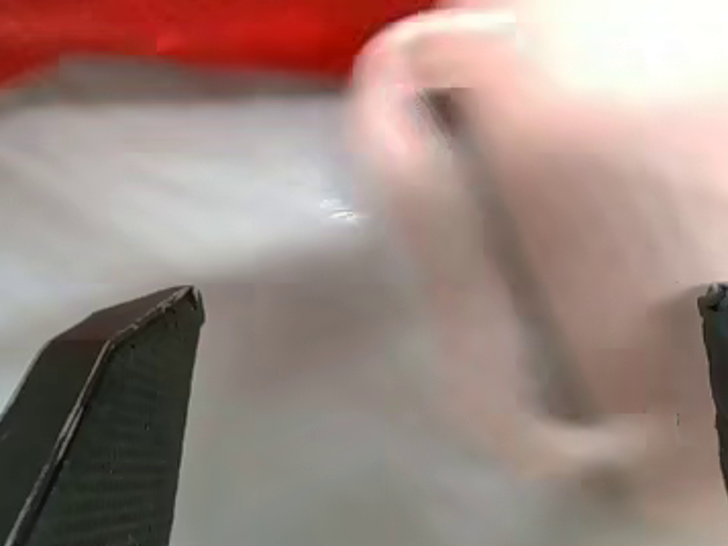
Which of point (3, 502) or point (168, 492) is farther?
point (168, 492)

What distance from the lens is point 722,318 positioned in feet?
0.308

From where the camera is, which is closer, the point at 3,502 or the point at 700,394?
the point at 3,502

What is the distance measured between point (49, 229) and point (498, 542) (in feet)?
0.285

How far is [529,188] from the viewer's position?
11.6 cm

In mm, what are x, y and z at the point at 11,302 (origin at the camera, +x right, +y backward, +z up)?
(-55, -127, -5)

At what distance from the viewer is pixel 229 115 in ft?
0.502

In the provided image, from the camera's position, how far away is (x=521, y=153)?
0.115 metres

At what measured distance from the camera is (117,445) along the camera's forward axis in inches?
2.93

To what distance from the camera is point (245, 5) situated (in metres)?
0.141

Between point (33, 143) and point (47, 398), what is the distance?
0.082 metres

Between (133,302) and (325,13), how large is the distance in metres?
0.074

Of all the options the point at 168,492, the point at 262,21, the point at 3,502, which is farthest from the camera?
the point at 262,21

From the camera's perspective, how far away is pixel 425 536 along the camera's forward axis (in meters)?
0.118

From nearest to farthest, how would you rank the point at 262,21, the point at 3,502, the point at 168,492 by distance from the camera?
the point at 3,502 → the point at 168,492 → the point at 262,21

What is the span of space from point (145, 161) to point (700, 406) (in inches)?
3.88

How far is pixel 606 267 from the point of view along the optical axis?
0.109m

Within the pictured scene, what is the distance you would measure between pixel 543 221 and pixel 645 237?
0.047 ft

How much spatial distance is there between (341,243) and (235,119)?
0.033 m

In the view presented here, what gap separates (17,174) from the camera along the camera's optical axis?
13.6 cm

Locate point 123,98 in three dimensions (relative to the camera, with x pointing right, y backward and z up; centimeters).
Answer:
(-4.4, -14.8, 3.2)

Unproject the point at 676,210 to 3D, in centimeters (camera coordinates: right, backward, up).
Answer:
(4.3, -11.0, 0.9)

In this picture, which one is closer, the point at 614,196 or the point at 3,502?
the point at 3,502
